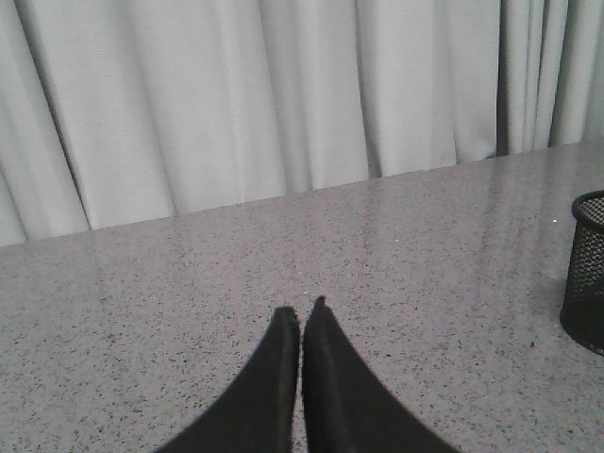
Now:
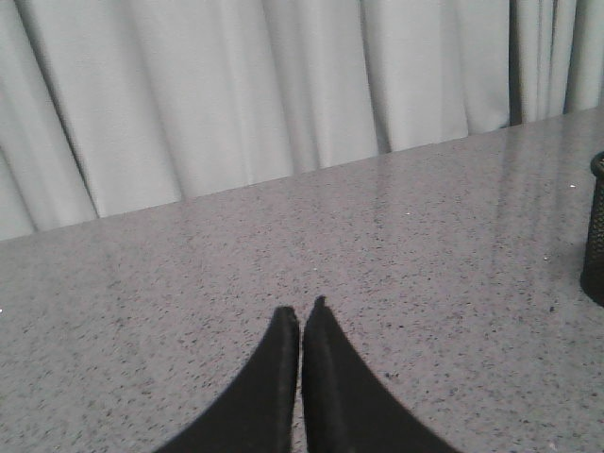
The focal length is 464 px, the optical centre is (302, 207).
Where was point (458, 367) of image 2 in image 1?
[442, 399]
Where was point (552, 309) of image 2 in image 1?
[532, 344]
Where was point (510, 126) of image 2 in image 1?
[496, 157]
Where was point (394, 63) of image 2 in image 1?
[389, 92]
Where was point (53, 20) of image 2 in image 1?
[59, 35]
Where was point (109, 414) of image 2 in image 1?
[101, 431]
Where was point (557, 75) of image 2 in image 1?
[543, 111]
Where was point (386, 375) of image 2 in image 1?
hidden
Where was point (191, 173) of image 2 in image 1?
[185, 188]
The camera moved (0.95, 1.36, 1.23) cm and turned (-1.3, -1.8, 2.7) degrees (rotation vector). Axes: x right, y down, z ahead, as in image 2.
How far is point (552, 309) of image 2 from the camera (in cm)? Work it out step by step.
Same point in image 1: (532, 344)
Lens distortion: small
Without the rotation = (532, 344) rotated by (1.3, 1.8, -2.7) degrees = (555, 323)
Shift in y = 323 − 309 = 14 px
Pixels from centre = 323 − 207 = 116 px
Depth = (focal length × move down − pixels from centre × move ahead) / shift = (464 × 1.36 − 116 × 1.23) / 14 = (631.04 − 142.68) / 14 = 488.36 / 14 = 34.9 cm
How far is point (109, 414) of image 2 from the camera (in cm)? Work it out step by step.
Same point in image 1: (101, 431)
Lens distortion: small
Without the rotation = (101, 431) rotated by (1.3, 1.8, -2.7) degrees = (130, 424)
Shift in x = 130 − 109 = 21 px
Pixels from centre = 130 − 302 = -172 px
Depth = (focal length × move right − pixels from centre × move ahead) / shift = (464 × 0.95 − (-172) × 1.23) / 21 = (440.8 − (-211.56)) / 21 = 652.36 / 21 = 31.1 cm
